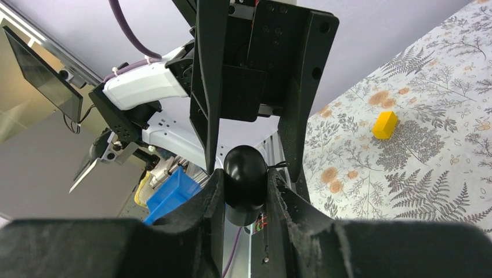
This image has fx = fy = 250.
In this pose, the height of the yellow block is 1.0 inches.
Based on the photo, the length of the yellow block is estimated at 2.3 inches.
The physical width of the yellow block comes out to 1.4 inches.
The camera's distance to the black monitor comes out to 25.6 inches.
